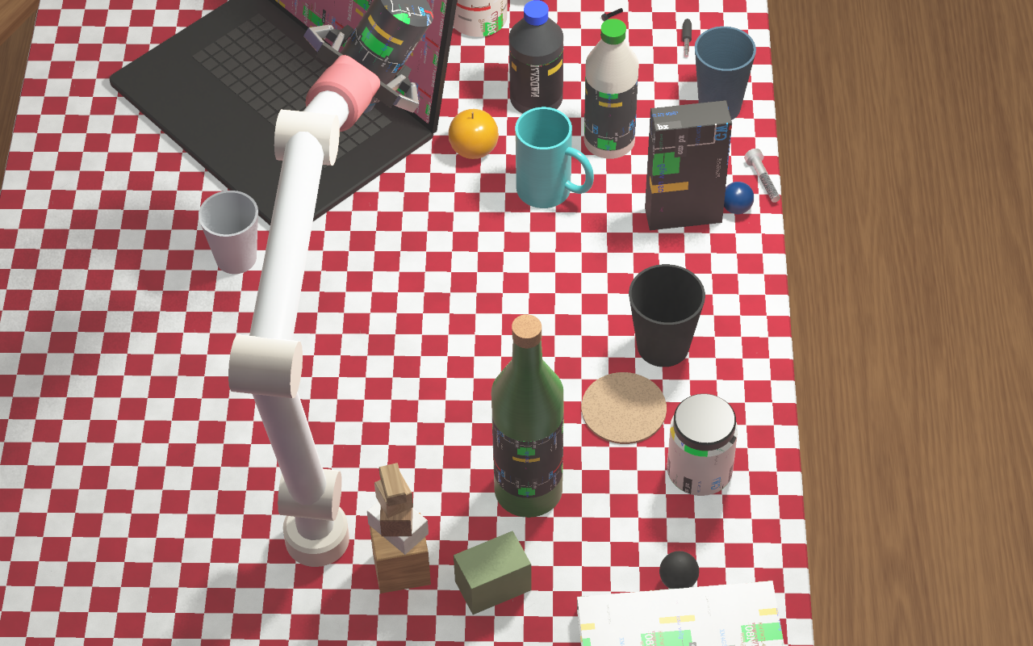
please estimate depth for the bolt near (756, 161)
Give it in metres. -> 2.72
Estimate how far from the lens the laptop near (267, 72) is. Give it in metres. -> 2.83
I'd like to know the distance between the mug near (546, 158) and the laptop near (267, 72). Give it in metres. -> 0.42
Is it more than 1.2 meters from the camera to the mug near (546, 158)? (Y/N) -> Y
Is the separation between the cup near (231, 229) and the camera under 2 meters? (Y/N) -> N
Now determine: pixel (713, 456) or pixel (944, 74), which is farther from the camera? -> pixel (944, 74)
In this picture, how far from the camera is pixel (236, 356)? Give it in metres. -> 2.02
